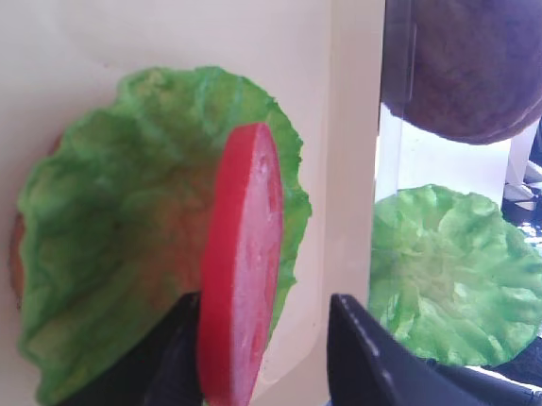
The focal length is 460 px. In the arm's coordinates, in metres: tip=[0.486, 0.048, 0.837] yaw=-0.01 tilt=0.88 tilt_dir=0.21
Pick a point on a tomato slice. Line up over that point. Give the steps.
Tomato slice: at (242, 284)
Spot straight below the gripper: (172, 279)
Gap right in the picture ≈ -0.017 m (as if seen from straight overhead; perspective puts the point's pixel right of the landing spot)
Gap up in the picture ≈ 0.015 m
Picture right, in the arm's axes = (cos(yaw), sin(yaw)) = (cos(-0.01), sin(-0.01)) = (1.000, -0.010)
Picture up, in the arm's axes = (-sin(yaw), cos(yaw)) = (0.010, 1.000)
Move = gap right × picture right + gap up × picture up = -0.017 × (1.000, -0.010) + 0.015 × (0.010, 1.000) = (-0.017, 0.015) m
New position = tip + move = (0.486, 0.048) + (-0.017, 0.015) = (0.469, 0.063) m
Length of the move = √((-0.017)² + 0.015²) = 0.023 m
Lined up before moving (within 0.02 m)? 0.023 ≥ 0.02, so no
